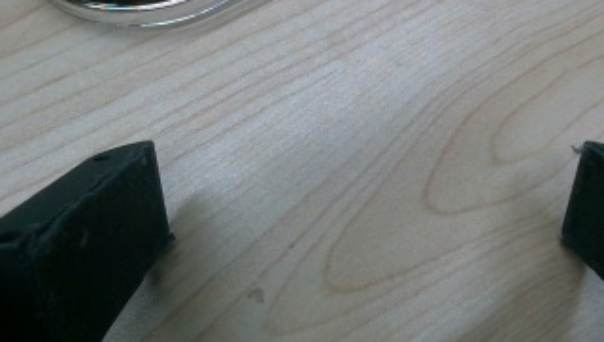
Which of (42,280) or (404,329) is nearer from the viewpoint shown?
(42,280)

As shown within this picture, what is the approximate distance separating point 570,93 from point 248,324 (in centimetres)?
13.9

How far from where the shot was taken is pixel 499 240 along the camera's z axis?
127 millimetres

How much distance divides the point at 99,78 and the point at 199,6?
0.044 meters

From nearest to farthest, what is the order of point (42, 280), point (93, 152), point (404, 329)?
1. point (42, 280)
2. point (404, 329)
3. point (93, 152)

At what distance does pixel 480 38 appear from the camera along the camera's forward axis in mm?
152

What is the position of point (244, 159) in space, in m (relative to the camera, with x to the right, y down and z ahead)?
(-0.019, -0.004, 0.140)

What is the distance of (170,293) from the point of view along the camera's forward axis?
0.416 ft

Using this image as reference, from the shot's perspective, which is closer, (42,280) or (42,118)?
(42,280)

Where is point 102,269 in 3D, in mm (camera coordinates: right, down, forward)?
(-34, 17, 74)

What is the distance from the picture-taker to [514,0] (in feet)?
0.517

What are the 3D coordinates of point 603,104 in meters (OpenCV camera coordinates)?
(0.111, -0.024, 0.141)

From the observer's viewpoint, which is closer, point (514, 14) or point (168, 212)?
point (168, 212)

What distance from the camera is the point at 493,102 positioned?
0.470 ft

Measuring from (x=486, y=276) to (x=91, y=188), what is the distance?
0.363 feet

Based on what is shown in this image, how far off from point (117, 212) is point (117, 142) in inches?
2.88

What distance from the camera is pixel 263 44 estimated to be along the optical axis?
0.506 feet

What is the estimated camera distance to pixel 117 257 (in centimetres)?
7.9

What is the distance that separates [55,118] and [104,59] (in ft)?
0.088

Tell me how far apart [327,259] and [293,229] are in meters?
0.014

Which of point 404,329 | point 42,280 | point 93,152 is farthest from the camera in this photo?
point 93,152

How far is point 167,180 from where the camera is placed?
13.9 centimetres

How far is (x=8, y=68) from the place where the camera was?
154mm
